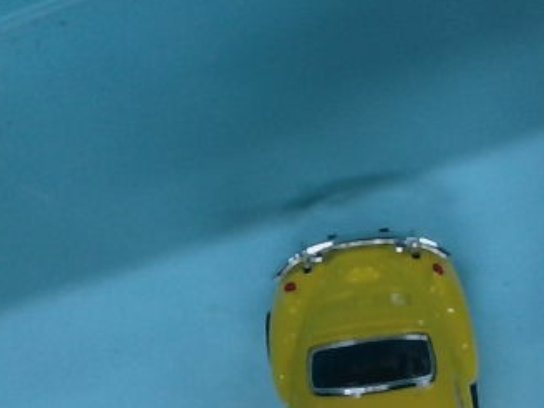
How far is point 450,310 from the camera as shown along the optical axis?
0.531ft

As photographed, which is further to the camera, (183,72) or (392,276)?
(183,72)

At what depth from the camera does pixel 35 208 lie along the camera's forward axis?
7.62 inches

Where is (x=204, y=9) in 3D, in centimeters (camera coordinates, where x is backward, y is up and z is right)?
(-18.0, 4.3, -1.5)

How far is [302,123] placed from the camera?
18.1 centimetres

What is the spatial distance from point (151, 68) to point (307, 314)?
6.7 cm

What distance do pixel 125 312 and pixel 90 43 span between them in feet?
0.21

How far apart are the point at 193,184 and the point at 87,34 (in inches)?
1.61

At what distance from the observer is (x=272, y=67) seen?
180 millimetres

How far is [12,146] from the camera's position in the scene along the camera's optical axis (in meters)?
0.19

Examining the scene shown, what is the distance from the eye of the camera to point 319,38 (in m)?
0.18

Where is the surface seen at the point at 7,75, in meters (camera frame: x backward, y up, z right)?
(-0.189, 0.029, -0.060)

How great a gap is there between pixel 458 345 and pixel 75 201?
0.10 metres

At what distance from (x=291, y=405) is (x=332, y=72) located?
0.07 metres

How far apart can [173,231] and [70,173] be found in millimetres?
27

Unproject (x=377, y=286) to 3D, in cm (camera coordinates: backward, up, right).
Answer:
(-16.1, -1.7, 2.2)

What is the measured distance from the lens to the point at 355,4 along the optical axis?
175mm

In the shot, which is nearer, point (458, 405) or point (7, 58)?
point (458, 405)

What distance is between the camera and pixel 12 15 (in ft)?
0.61

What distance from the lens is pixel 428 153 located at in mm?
178

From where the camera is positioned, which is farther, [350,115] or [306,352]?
[350,115]
